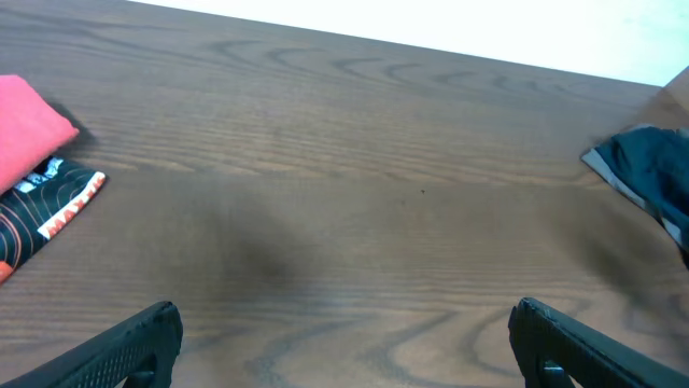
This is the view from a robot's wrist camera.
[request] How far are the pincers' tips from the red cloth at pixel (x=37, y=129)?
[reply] About 373 millimetres.
